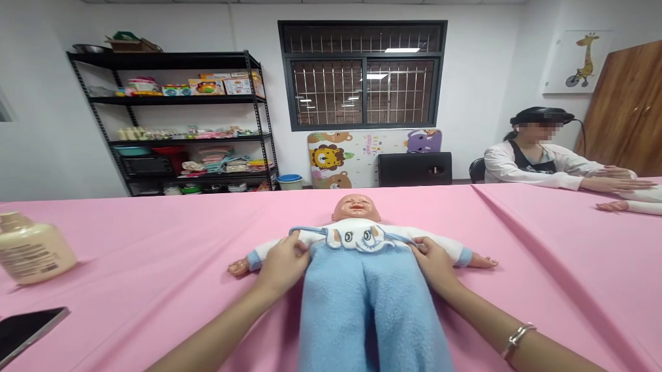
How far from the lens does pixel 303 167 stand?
241.2cm

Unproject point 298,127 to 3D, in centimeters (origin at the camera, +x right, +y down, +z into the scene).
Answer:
(-36.6, -87.1, 225.6)

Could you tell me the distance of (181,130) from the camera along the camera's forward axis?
2295mm

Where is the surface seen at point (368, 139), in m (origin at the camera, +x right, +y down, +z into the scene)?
(0.426, -0.704, 2.298)

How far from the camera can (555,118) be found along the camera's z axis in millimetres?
941

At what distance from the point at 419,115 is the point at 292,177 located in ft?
6.00

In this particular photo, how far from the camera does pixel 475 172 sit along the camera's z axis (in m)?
1.28

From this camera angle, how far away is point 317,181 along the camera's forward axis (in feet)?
8.13

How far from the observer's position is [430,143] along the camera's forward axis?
2.40m

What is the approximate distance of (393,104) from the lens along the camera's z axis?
2419mm

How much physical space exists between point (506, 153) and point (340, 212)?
1.16m

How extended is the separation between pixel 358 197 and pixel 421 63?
103.07 inches

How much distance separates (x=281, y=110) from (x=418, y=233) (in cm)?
240.7

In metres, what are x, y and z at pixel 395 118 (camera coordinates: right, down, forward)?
(0.813, -1.128, 2.483)

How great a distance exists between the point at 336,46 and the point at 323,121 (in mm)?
1007

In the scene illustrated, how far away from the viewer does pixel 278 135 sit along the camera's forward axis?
233.7cm

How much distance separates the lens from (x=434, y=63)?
2006 mm
